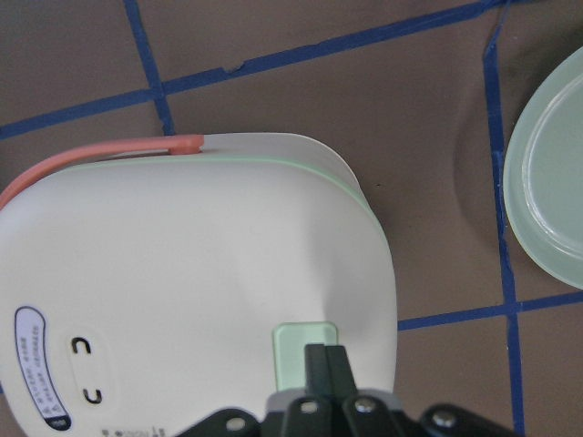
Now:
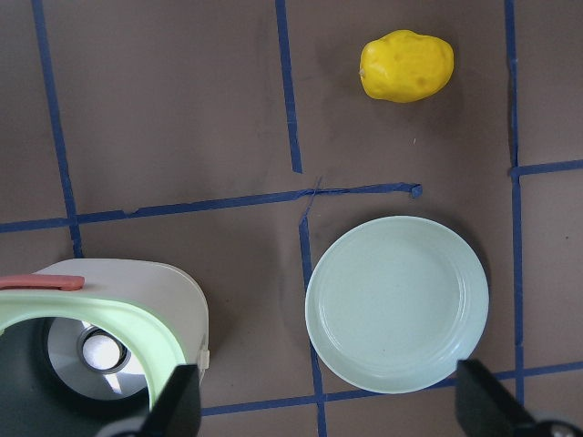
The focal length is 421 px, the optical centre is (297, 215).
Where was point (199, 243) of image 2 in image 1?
[333, 104]
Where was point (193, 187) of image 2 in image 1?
[319, 16]
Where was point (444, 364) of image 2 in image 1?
out of view
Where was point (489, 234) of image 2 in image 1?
out of view
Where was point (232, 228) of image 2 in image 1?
[381, 76]
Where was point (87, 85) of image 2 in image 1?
out of view
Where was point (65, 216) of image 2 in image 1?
[146, 86]
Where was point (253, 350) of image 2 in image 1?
[418, 250]
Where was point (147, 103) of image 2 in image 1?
out of view
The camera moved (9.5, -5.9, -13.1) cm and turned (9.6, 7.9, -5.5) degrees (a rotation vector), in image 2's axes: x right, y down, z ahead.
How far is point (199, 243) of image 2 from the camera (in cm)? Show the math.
In image 1: (333, 104)
Lens distortion: small
Corrected for the turn = (333, 104) rotated by (-9.6, -7.9, 5.5) degrees = (281, 178)
Parallax in x = 281 − 199 = 82 px
Pixels from centre = 281 − 297 = -16 px
Depth = (focal length × move right − pixels from centre × move ahead) ÷ parallax = (421 × 9.5 − (-16) × (-13.1)) ÷ 82 = (3999.5 − 209.6) ÷ 82 = 3789.9 ÷ 82 = 46.2 cm
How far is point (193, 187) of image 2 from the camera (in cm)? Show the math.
In image 1: (319, 16)
Lens distortion: small
Corrected for the turn = (319, 16) rotated by (-9.6, -7.9, 5.5) degrees = (276, 97)
Parallax in y = 97 − 187 = -90 px
Pixels from centre = 97 − 215 = -118 px
Depth = (focal length × move down − pixels from centre × move ahead) ÷ parallax = (421 × (-5.9) − (-118) × (-13.1)) ÷ (-90) = (-2483.9 − 1545.8) ÷ (-90) = -4029.7 ÷ (-90) = 44.8 cm
